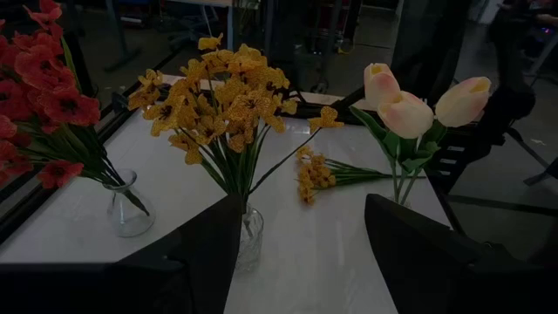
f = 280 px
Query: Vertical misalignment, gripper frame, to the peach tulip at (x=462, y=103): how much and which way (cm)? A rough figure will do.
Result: up: 2
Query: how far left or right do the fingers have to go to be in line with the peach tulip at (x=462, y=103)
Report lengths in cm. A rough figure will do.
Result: right: 13
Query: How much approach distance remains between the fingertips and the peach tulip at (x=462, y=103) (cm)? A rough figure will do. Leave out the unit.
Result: 13
